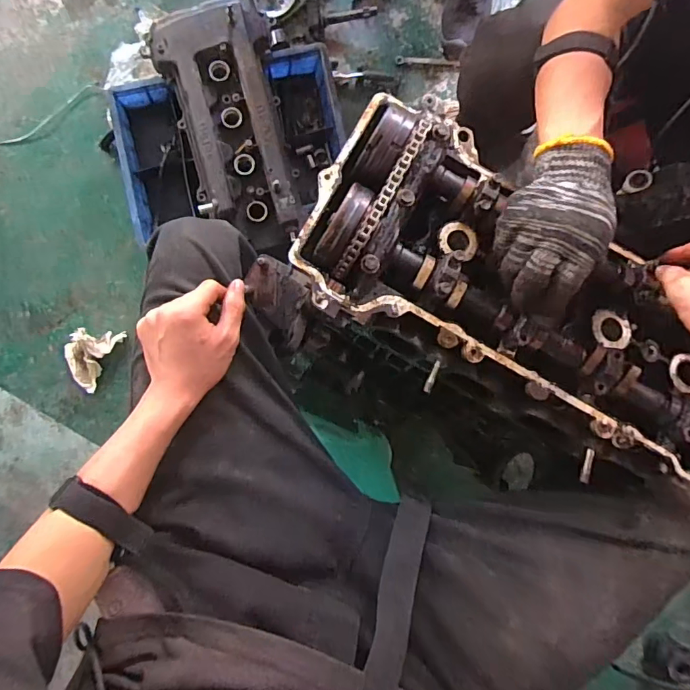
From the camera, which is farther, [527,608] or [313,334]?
[313,334]

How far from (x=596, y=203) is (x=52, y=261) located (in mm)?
920

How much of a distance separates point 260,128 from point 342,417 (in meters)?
0.622

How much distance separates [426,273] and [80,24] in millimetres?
997

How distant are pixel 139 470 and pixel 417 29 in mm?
1029

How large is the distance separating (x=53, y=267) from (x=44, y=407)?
11.26 inches

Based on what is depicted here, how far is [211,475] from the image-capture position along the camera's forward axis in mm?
416

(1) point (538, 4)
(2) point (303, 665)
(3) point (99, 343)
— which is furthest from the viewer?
(3) point (99, 343)

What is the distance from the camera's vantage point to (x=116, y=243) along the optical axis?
2.989ft

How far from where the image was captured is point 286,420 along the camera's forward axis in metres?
0.454

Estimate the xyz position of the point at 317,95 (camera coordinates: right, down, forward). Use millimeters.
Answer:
(-62, -535, 940)

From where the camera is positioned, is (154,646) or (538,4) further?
(538,4)

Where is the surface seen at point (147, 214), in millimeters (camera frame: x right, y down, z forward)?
(-391, -259, 854)

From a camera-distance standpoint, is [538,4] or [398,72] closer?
[538,4]

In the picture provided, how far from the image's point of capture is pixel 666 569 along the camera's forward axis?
1.769ft

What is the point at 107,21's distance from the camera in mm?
878

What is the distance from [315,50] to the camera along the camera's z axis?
867 mm

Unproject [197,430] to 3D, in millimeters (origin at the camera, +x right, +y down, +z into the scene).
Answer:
(-132, 73, 408)

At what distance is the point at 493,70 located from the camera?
59.0 centimetres

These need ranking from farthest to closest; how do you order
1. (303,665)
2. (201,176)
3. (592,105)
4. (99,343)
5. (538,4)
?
1. (99,343)
2. (201,176)
3. (538,4)
4. (592,105)
5. (303,665)

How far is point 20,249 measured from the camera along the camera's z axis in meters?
0.859

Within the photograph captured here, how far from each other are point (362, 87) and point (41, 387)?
0.911 metres

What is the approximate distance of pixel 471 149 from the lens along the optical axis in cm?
48.4
